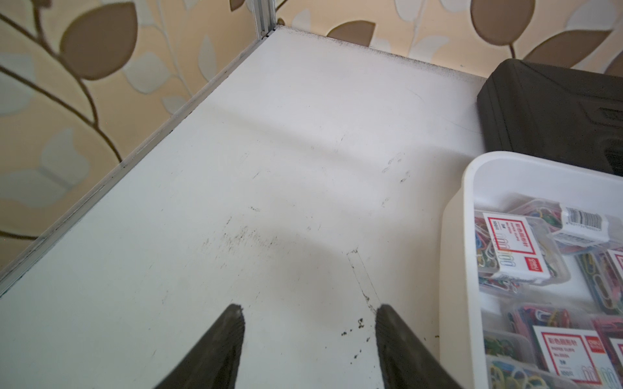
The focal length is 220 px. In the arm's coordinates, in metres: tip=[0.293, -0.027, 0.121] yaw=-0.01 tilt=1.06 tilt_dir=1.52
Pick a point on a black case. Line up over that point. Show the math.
Black case: pixel (550, 111)
Going straight down, the gripper lands at: (301, 332)
Gap right in the picture: about 0.275 m
Gap up in the picture: about 0.200 m
Picture right, in the arm's axes = (cos(yaw), sin(yaw)) = (cos(-0.01), sin(-0.01)) = (1.000, -0.010)
Picture up, in the arm's axes = (-sin(yaw), cos(yaw)) = (0.010, 1.000)
Move = gap right * picture right + gap up * picture up = 0.275 * (1.000, -0.010) + 0.200 * (0.010, 1.000) = (0.277, 0.197) m
Target = tip + move = (0.293, -0.027) + (0.277, 0.197) = (0.570, 0.170) m
Length of the move = sqrt(0.277^2 + 0.197^2) = 0.340 m
Lined up to begin with (within 0.02 m)? 0.340 >= 0.02, so no
